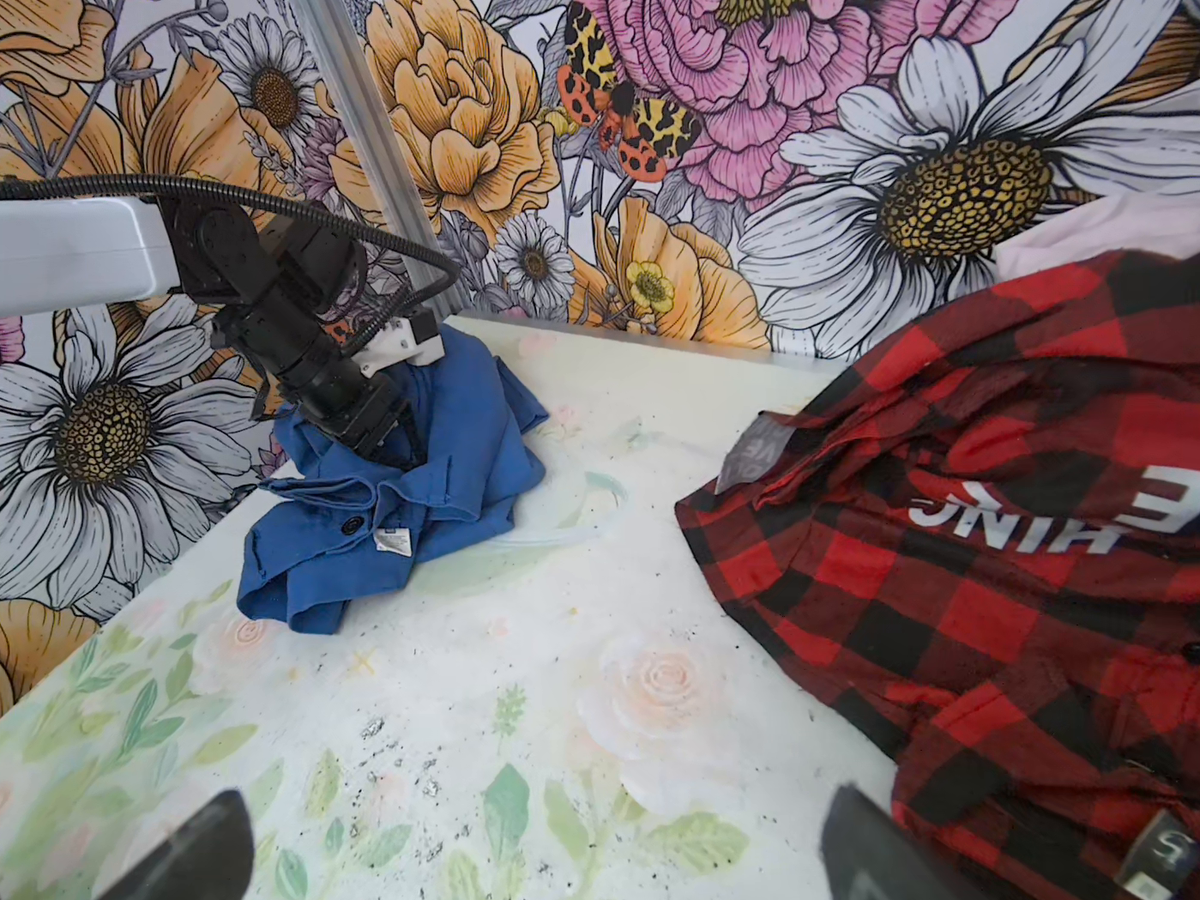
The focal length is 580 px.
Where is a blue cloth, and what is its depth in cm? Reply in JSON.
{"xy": [314, 563], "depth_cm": 47.3}
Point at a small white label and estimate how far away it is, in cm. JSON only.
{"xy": [388, 538], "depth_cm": 49.8}
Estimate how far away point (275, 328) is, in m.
0.450
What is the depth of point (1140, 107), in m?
0.344
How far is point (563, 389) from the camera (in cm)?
63.9
